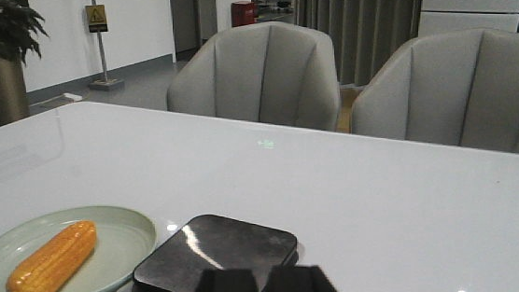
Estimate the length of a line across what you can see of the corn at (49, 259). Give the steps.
Actual size ≈ 4.3 cm
Edge pixels: (39, 249), (68, 278)
Size in the image = sqrt((68 - 39)^2 + (278 - 249)^2) = 41 px
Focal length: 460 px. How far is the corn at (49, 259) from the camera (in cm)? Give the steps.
Distance from the camera = focal length * actual size / size in the image = 460 * 4.3 / 41 = 48.2 cm
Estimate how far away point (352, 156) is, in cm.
83.5
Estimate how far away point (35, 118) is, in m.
1.103
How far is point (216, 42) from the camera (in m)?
1.285
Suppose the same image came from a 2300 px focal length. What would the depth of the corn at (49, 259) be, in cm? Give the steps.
Distance from the camera = focal length * actual size / size in the image = 2300 * 4.3 / 41 = 241.2 cm
